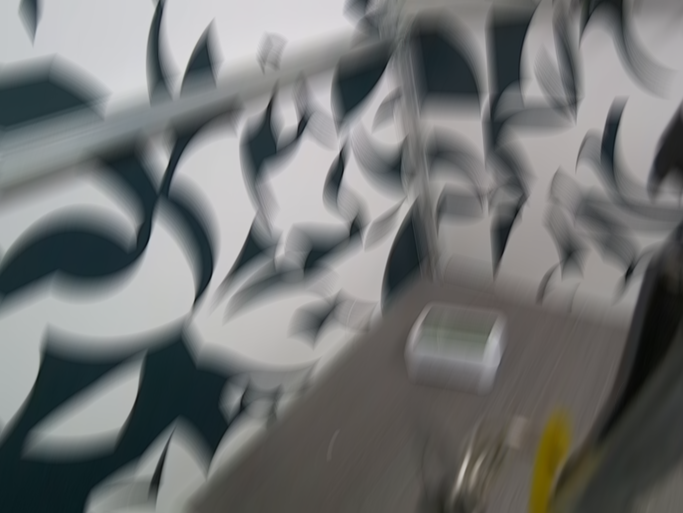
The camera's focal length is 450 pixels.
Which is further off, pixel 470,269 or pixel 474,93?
Pixel 470,269 is farther.

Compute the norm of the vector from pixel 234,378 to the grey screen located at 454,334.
31.9 centimeters or so.

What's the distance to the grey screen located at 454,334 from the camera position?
About 65.6 centimeters from the camera.

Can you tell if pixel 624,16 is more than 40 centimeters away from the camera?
Yes

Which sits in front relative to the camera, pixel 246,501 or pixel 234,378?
That would be pixel 246,501.

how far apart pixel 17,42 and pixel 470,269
The distance is about 73.8 centimeters.

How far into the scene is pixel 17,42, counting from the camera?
The camera is 46.9 centimeters from pixel 17,42.

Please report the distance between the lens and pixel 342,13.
It's about 70.8 centimeters away.

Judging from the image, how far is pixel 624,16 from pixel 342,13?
Just about 40.8 centimeters.

